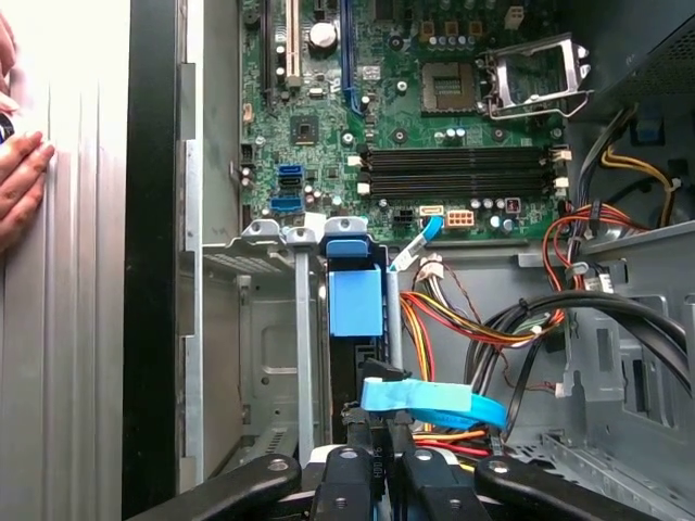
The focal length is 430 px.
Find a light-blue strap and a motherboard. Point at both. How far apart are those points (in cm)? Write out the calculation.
Light-blue strap: pixel (450, 406), depth ≈ 14.7 cm
Motherboard: pixel (367, 124), depth ≈ 32.7 cm
Difference across the image ≈ 15.7 cm
Depth difference = 32.7 - 14.7 = 18.0 cm
Total distance = √(difference across the image² + depth difference²) = √(15.7² + 18.0²) = 23.9 cm
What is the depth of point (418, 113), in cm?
32.8
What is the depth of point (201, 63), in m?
0.17
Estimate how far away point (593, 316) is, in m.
0.27
